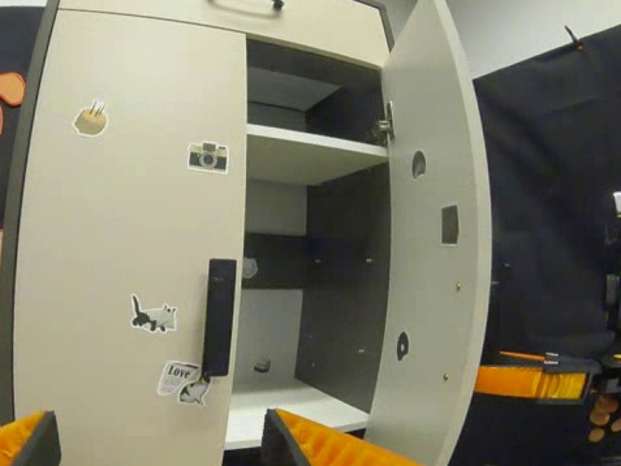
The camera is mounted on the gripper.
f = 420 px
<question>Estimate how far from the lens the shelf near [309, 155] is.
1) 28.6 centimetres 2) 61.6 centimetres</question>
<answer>2</answer>
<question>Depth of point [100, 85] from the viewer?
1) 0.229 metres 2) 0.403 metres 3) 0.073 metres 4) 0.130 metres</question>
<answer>2</answer>
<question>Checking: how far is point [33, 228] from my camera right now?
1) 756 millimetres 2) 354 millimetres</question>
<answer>2</answer>
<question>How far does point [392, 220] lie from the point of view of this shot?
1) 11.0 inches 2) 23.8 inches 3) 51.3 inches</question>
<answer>2</answer>
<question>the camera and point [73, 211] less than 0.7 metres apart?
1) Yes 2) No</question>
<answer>1</answer>
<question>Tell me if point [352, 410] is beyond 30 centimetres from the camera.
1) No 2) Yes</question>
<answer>2</answer>
